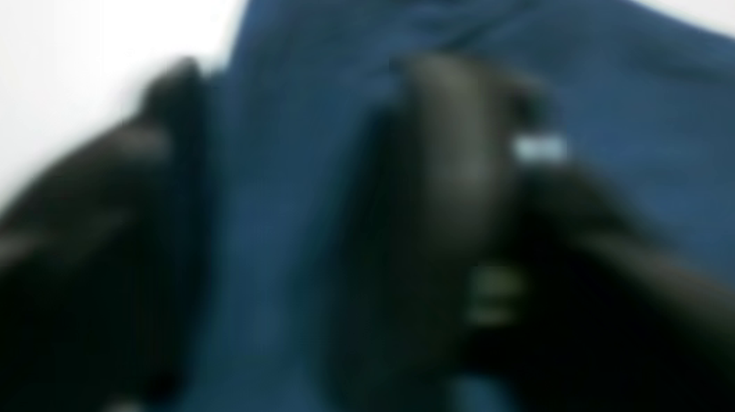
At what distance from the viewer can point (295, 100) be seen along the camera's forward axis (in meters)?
0.105

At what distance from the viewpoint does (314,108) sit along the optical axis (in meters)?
0.106

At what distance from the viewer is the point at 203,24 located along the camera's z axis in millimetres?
107

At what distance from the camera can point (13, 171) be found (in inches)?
4.00

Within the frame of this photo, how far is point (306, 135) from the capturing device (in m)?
0.105

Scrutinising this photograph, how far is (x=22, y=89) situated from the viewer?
0.103 m
